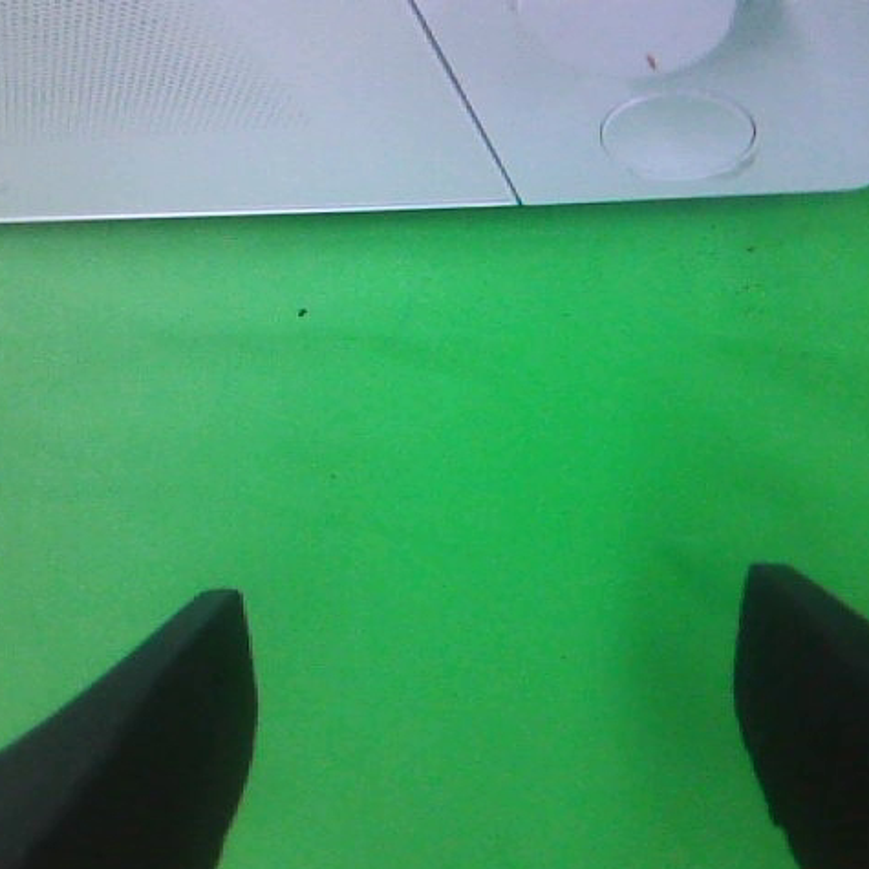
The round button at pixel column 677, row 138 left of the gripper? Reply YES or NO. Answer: NO.
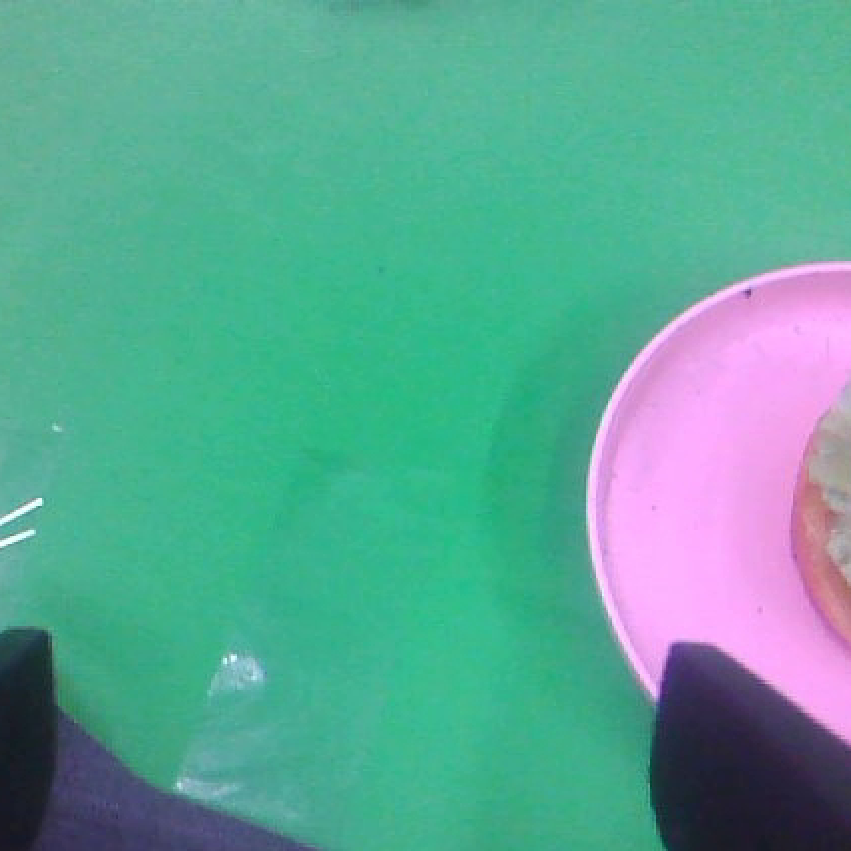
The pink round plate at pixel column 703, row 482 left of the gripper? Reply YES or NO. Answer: NO.
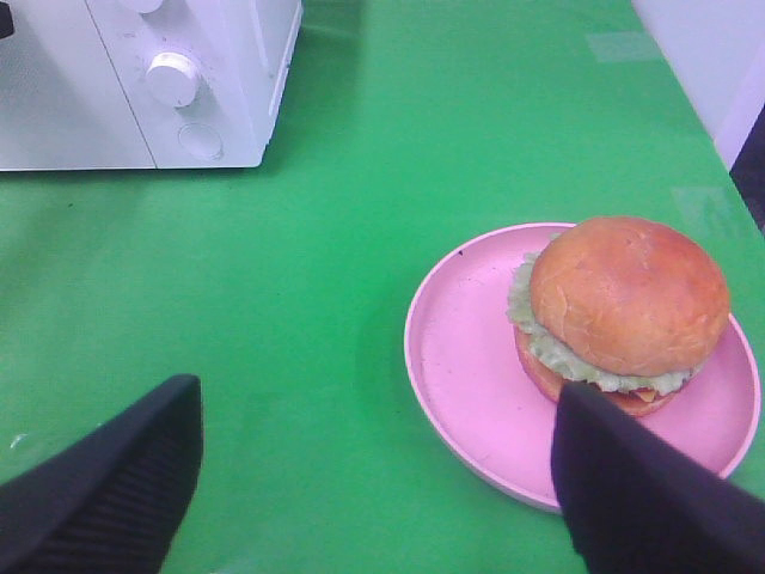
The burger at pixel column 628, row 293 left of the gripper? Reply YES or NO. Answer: NO.
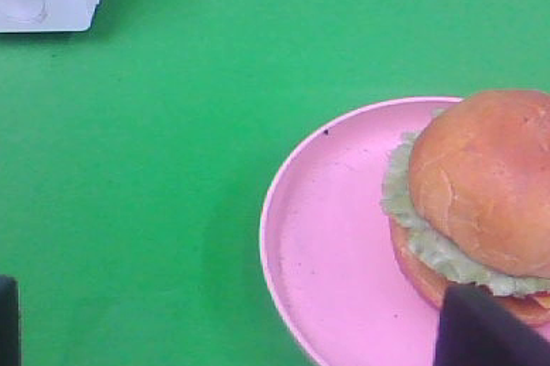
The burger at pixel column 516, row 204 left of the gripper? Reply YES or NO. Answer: NO.
